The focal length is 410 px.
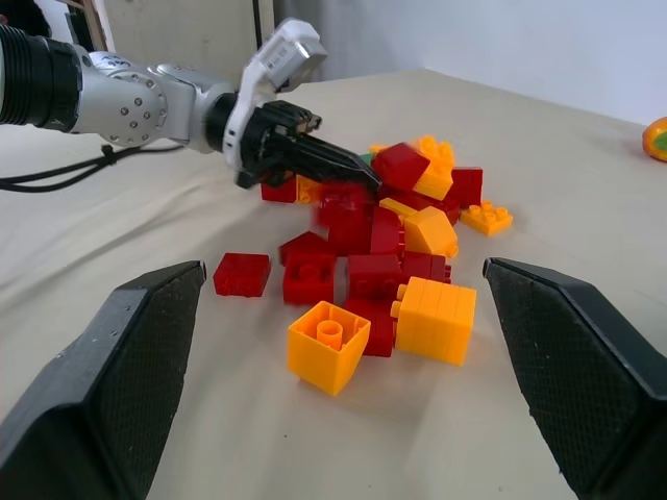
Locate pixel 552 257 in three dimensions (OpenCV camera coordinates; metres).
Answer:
(0.166, 0.008, 0.302)

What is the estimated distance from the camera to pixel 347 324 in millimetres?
212

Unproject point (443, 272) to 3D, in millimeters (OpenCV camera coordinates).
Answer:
(75, 16, 267)

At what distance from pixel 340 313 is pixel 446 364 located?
0.06m

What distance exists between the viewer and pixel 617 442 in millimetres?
61

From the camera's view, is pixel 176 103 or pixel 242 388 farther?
pixel 176 103

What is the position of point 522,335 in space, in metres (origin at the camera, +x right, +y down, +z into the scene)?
(0.041, 0.019, 0.086)

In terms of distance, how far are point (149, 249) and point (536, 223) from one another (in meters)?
0.31

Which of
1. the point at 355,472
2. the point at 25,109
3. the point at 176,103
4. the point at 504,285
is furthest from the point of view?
the point at 176,103

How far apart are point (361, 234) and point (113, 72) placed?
0.20 metres

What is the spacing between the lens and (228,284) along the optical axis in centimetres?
26.5

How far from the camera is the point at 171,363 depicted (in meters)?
0.08

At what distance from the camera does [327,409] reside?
0.649 feet

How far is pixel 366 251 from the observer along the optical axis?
0.29m

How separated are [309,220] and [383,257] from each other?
114 millimetres

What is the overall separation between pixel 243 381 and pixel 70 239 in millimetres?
215

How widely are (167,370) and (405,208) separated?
9.76 inches

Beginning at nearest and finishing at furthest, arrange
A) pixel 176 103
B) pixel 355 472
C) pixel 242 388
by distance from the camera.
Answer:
pixel 355 472 → pixel 242 388 → pixel 176 103

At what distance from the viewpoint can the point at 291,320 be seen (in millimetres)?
249

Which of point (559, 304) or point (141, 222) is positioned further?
point (141, 222)

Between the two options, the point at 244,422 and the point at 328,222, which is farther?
the point at 328,222

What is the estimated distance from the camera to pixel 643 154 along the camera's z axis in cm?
47.4

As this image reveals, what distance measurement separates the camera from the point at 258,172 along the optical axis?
32.7cm
